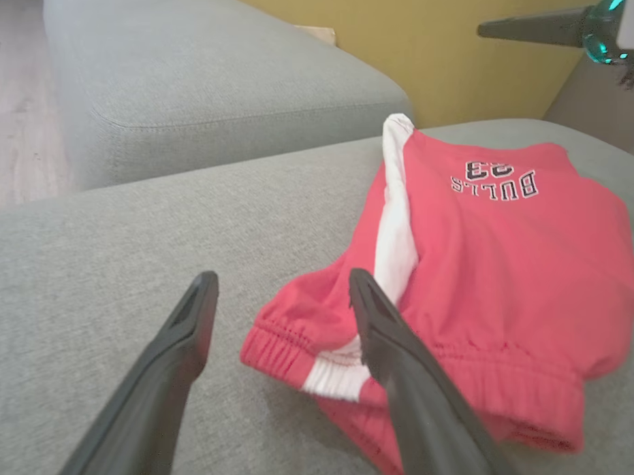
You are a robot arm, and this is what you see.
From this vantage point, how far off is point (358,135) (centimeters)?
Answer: 56.1 cm
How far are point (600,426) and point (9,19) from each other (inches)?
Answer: 110.0 in
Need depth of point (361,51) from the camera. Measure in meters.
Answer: 0.773 m
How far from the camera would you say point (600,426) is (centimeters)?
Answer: 14.8 cm
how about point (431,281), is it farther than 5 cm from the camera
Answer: Yep
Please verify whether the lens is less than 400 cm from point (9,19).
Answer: Yep
